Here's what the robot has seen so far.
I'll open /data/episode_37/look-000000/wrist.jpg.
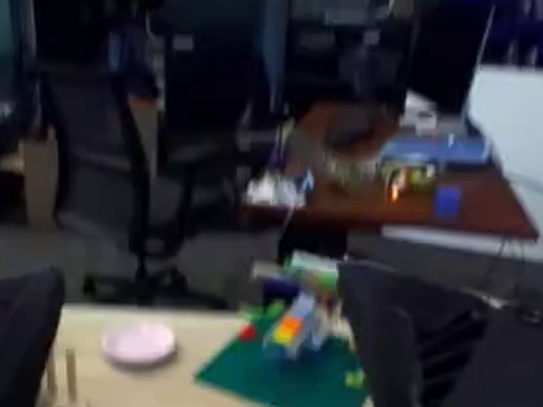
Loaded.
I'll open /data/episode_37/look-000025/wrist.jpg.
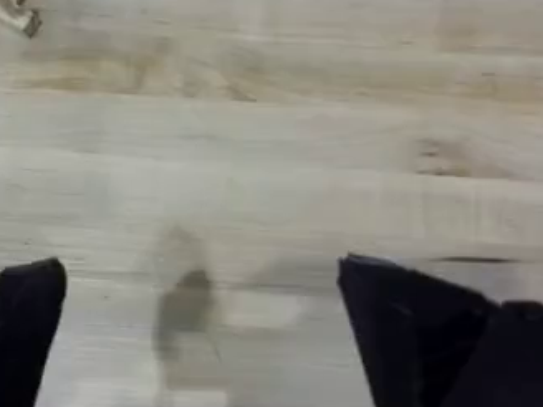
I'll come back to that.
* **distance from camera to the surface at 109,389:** 0.40 metres
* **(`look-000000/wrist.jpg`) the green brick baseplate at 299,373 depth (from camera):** 0.62 metres
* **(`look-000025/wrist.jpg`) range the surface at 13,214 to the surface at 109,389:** 0.14 metres
